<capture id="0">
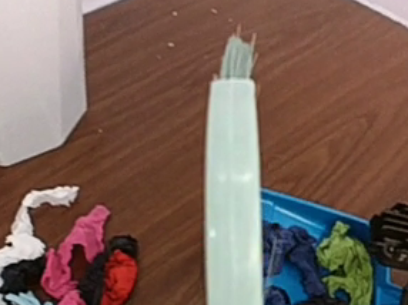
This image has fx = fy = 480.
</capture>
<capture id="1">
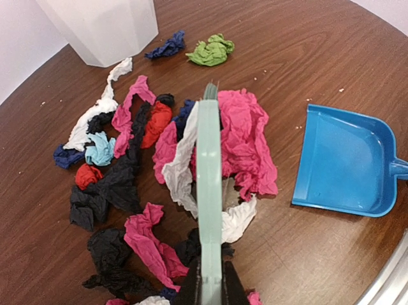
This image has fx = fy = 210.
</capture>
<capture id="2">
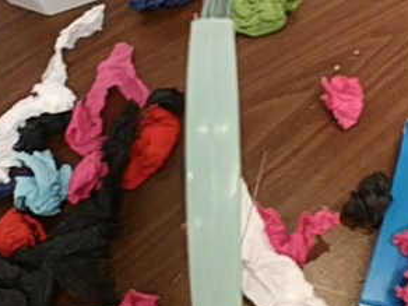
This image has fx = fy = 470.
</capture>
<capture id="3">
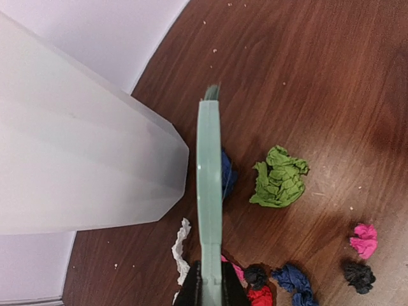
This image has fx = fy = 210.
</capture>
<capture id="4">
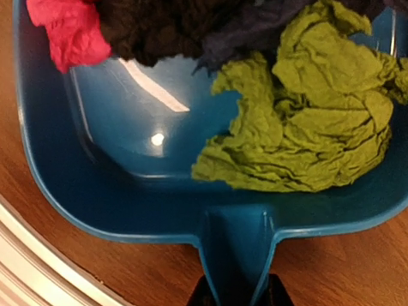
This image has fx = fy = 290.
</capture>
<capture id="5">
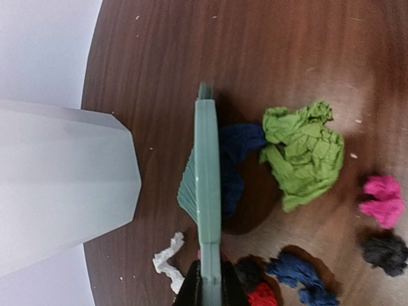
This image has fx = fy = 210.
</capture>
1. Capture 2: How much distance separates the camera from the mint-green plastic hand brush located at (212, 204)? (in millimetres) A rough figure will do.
Roughly 82 millimetres.
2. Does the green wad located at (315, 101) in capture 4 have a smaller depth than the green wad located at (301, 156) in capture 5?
Yes.
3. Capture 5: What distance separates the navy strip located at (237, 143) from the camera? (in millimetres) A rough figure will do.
Roughly 153 millimetres.
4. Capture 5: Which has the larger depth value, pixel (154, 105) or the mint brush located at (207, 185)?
Pixel (154, 105).
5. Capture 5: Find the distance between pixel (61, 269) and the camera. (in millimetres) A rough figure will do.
Roughly 402 millimetres.
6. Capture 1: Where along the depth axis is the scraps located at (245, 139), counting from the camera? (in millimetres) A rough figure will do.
Roughly 211 millimetres.
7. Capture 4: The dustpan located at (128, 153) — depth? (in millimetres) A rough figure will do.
Roughly 93 millimetres.
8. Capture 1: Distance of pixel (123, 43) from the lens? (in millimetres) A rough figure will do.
Roughly 296 millimetres.
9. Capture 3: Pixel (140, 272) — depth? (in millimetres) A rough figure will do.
Roughly 304 millimetres.
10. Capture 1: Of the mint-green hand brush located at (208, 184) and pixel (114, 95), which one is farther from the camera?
Pixel (114, 95).
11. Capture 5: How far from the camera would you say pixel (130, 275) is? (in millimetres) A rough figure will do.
Roughly 293 millimetres.
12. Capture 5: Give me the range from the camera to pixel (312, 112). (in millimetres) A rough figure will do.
Roughly 127 millimetres.
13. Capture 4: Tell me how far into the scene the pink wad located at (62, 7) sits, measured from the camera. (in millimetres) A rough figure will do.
Roughly 62 millimetres.
